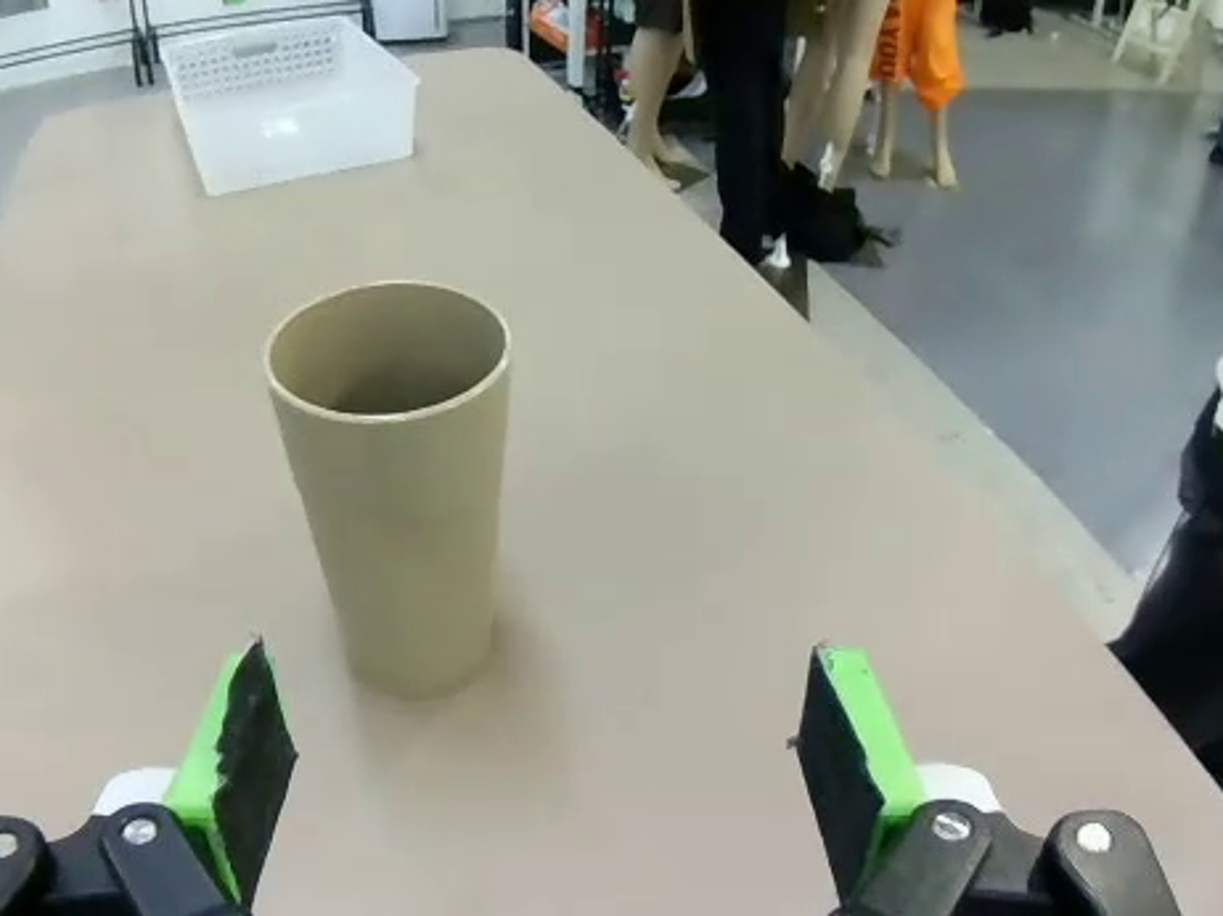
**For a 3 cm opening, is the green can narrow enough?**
This photo doesn't show any green can.

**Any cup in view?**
yep

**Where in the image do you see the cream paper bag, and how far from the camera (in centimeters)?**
I'd need a view that shows the cream paper bag, and this one doesn't.

